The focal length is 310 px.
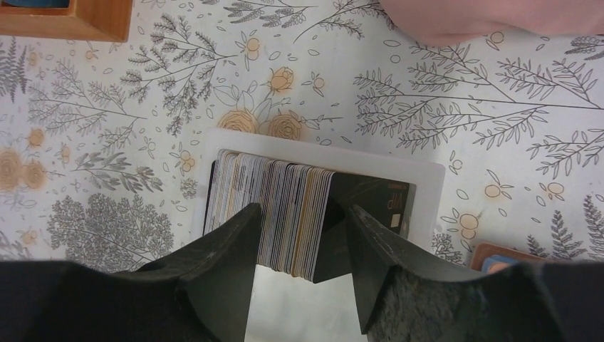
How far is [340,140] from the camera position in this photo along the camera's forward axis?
22.2 centimetres

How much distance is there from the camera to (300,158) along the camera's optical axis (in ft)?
0.490

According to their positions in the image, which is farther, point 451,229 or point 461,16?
point 451,229

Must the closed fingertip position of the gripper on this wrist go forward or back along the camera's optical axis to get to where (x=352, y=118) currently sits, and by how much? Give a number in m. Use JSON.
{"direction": "forward", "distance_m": 0.070}

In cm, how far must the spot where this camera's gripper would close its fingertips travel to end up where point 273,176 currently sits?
2.3

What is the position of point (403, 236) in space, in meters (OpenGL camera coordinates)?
(0.045, -0.028, -0.140)

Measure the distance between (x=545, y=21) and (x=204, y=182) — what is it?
196mm

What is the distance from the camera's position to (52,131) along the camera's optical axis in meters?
0.308

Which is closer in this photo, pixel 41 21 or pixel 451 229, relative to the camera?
pixel 451 229

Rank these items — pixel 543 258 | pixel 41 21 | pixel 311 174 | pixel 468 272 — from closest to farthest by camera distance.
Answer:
pixel 468 272, pixel 311 174, pixel 543 258, pixel 41 21

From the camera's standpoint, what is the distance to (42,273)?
0.108ft

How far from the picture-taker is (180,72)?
0.261 m

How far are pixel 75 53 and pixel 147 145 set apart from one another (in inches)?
5.04

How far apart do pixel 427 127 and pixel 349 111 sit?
0.054 m

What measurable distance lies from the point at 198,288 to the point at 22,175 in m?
0.378

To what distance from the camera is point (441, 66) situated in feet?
0.661

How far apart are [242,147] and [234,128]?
9.5 centimetres

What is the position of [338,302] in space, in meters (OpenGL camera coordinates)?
(0.024, -0.093, -0.223)

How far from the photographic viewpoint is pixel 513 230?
0.190 m

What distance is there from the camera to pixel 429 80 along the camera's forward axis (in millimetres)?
204

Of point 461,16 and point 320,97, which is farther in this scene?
point 320,97

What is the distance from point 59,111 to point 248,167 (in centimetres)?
27.0

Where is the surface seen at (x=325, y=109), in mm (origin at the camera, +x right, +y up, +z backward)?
(15, 47, -225)

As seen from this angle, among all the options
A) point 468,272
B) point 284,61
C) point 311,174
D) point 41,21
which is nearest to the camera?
point 468,272

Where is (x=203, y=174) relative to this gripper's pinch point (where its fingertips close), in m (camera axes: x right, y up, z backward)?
(-0.054, 0.018, -0.016)

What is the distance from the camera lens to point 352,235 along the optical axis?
5.32 inches

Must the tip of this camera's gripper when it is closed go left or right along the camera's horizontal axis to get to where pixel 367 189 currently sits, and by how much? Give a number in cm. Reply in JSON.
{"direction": "right", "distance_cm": 3.0}
